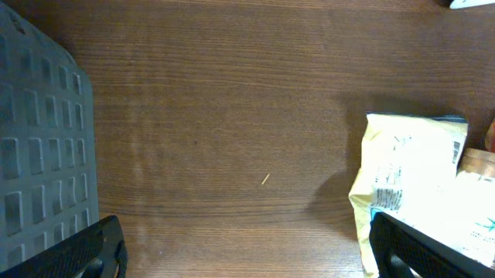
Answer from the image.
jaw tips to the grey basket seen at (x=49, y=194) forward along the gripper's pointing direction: 9.1 cm
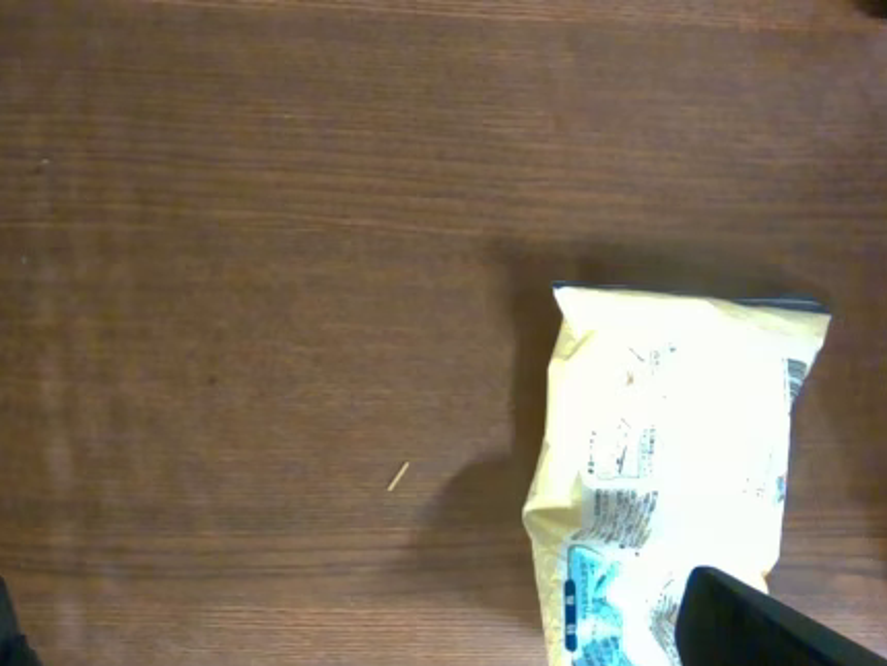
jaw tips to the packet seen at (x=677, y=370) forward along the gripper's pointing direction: 19.4 cm
